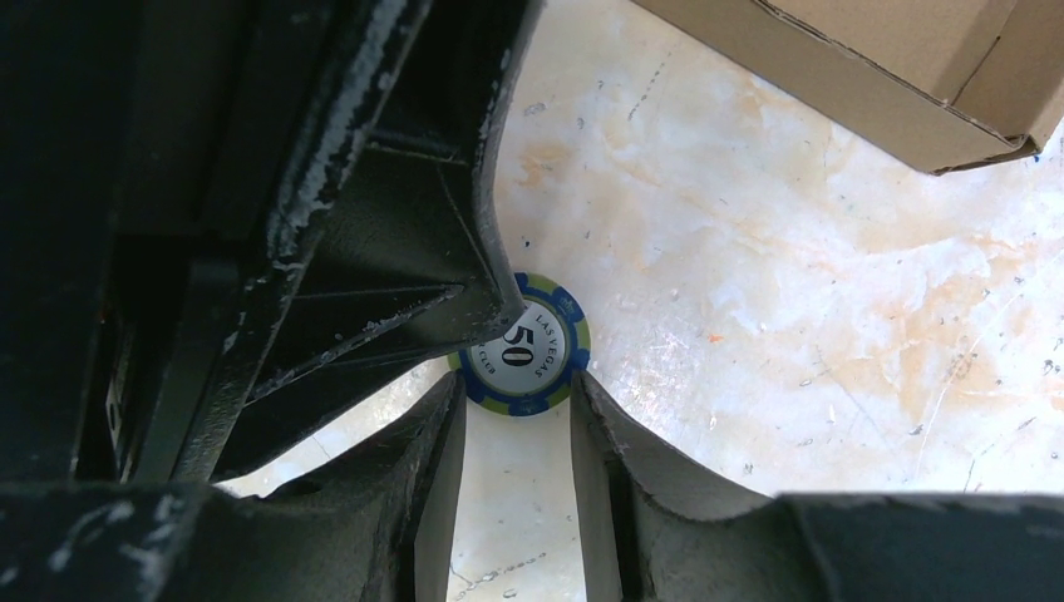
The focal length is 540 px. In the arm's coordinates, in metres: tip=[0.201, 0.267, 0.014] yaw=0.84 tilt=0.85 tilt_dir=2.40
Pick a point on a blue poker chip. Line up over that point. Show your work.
Blue poker chip: pixel (515, 369)
Spot straight below the gripper: (517, 378)
Offset right in the image ≈ -0.001 m
Offset up in the image ≈ 0.002 m
Image right, in the arm's axes = (cos(yaw), sin(yaw)) = (cos(0.84), sin(0.84)) = (0.667, 0.745)
Image up, in the arm's axes = (-sin(yaw), cos(yaw)) = (-0.745, 0.667)
Move = offset right × image right + offset up × image up = -0.001 × (0.667, 0.745) + 0.002 × (-0.745, 0.667) = (-0.002, 0.001) m
New position = tip + move = (0.201, 0.267) + (-0.002, 0.001) = (0.199, 0.268) m
Length of the move = √((-0.002)² + 0.001²) = 0.002 m
Lined up already (within 0.02 m)? 0.002 < 0.02, so yes
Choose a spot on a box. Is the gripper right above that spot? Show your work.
Box: pixel (932, 74)
Spot straight below the gripper: (517, 378)
Offset right in the image ≈ 0.114 m
Offset up in the image ≈ 0.085 m
Image right, in the arm's axes = (cos(yaw), sin(yaw)) = (cos(0.84), sin(0.84)) = (0.667, 0.745)
Image up, in the arm's axes = (-sin(yaw), cos(yaw)) = (-0.745, 0.667)
Move = offset right × image right + offset up × image up = 0.114 × (0.667, 0.745) + 0.085 × (-0.745, 0.667) = (0.013, 0.142) m
New position = tip + move = (0.201, 0.267) + (0.013, 0.142) = (0.214, 0.409) m
Length of the move = √(0.013² + 0.142²) = 0.143 m
Lined up (within 0.02 m)? 0.143 ≥ 0.02, so no
